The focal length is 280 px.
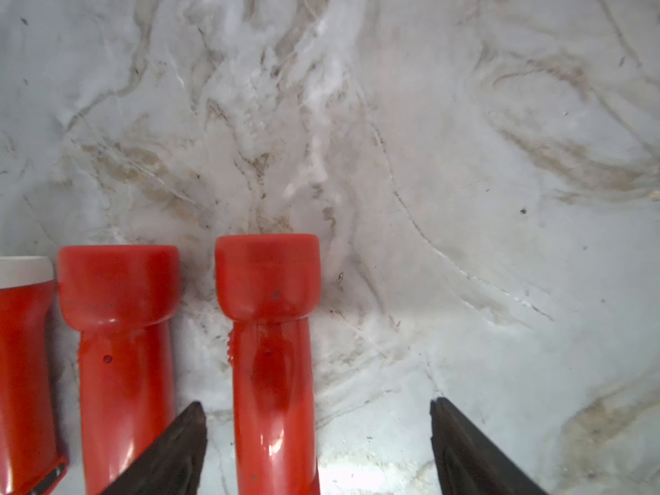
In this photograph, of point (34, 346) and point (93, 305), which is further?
point (34, 346)

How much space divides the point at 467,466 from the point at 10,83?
26.7cm

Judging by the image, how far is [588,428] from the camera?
0.470 feet

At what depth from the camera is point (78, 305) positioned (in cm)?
10.4

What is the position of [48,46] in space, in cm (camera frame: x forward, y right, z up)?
(15.0, -15.6, 10.4)

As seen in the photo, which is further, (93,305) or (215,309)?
(215,309)

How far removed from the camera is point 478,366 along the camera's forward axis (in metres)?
0.14

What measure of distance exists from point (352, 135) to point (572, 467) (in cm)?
19.5

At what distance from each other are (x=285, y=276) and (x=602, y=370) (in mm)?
166

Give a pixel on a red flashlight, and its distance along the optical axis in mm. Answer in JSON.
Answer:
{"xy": [271, 343], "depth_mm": 111}

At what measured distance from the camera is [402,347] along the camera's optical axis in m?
0.14

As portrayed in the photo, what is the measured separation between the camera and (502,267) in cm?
14.6

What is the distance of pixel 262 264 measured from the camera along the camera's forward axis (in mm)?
105

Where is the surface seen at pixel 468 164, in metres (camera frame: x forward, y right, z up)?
(0.148, 0.071, 0.039)

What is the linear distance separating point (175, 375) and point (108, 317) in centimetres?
5.5

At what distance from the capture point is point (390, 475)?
5.61 inches

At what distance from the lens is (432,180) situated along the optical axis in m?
0.15

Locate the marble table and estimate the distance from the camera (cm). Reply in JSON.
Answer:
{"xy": [482, 192], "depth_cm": 14.7}
